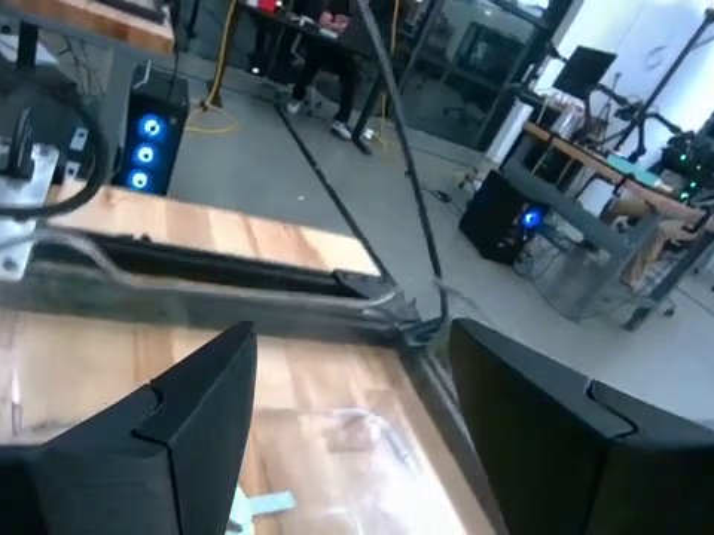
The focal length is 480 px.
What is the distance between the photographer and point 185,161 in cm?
261.4

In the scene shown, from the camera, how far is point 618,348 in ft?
9.42

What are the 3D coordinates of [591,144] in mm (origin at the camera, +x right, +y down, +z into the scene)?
(1526, -806, 3275)

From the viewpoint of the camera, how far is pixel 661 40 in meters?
3.74

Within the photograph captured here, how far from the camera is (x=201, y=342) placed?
1.065 ft

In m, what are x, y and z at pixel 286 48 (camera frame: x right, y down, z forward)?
(-0.603, -1.851, 4.017)

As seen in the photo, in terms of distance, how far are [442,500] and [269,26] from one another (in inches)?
167.43

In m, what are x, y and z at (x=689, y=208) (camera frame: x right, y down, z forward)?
(1.737, -0.309, 2.657)

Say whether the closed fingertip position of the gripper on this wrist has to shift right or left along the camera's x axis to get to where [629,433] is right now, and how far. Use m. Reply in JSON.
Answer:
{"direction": "right", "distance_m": 0.032}

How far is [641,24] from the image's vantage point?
3.85 m

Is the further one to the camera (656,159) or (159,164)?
(656,159)

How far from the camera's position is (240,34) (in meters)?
3.92

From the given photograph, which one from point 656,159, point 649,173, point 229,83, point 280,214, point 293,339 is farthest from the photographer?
point 229,83

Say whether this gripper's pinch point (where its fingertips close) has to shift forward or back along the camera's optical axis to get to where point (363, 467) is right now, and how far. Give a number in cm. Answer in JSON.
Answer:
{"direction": "forward", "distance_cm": 18.8}

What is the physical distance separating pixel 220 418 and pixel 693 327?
4511 mm

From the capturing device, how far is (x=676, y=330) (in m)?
3.55

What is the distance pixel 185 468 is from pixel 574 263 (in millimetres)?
3511

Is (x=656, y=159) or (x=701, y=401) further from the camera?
(x=656, y=159)

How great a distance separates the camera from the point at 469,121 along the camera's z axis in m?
4.90

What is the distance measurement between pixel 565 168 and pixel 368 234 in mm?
1546

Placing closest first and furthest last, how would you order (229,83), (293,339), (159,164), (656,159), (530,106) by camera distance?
(293,339) < (159,164) < (656,159) < (530,106) < (229,83)

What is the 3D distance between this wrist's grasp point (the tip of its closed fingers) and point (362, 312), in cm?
30.3

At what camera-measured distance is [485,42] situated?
14.949 ft

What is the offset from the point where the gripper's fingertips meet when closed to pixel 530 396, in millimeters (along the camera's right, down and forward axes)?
(25, 2, -33)

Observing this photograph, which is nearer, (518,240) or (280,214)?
(280,214)

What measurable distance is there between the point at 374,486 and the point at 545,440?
24.1 centimetres

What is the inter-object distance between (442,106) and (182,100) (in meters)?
3.39
